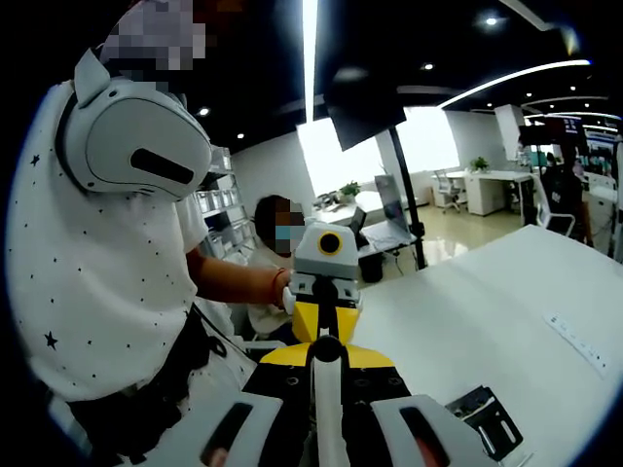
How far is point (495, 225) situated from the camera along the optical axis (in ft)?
7.74

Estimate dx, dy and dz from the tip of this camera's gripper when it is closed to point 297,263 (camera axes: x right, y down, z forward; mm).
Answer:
(-34, -42, 120)

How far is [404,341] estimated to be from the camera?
1.393ft

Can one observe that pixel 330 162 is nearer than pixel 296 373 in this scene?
No

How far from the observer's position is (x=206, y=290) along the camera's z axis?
35.5cm

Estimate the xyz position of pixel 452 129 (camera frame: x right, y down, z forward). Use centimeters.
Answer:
(317.7, -288.5, 373.1)

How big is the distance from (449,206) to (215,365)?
14.498 ft

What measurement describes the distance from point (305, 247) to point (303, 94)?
3.48 m

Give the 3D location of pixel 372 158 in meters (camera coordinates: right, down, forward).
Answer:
(1.016, -1.829, 3.877)

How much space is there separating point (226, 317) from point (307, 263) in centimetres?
79.7

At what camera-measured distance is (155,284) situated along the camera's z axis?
163 mm

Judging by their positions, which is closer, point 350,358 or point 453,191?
point 350,358

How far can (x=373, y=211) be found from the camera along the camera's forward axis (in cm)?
203.0

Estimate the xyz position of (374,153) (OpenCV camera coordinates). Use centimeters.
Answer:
(105.9, -193.4, 384.7)

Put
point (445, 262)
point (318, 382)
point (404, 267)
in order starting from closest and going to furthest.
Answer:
point (318, 382)
point (445, 262)
point (404, 267)

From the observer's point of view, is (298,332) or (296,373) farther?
(298,332)

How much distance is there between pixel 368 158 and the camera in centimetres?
387.5

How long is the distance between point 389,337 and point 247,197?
13.536 ft

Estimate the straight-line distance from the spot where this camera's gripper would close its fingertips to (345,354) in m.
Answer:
0.02

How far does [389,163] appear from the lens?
3.91 metres

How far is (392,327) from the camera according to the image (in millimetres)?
482

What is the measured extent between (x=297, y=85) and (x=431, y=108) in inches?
133.56

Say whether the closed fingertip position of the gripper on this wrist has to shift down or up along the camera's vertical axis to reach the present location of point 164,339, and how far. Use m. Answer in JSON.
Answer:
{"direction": "down", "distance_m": 0.030}

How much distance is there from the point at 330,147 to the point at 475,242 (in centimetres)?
314.5

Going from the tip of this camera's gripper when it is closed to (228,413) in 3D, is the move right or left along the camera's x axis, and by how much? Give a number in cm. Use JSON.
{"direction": "left", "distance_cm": 3.3}

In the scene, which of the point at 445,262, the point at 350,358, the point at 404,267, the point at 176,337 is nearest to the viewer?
the point at 350,358

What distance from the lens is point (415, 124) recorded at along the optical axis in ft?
12.34
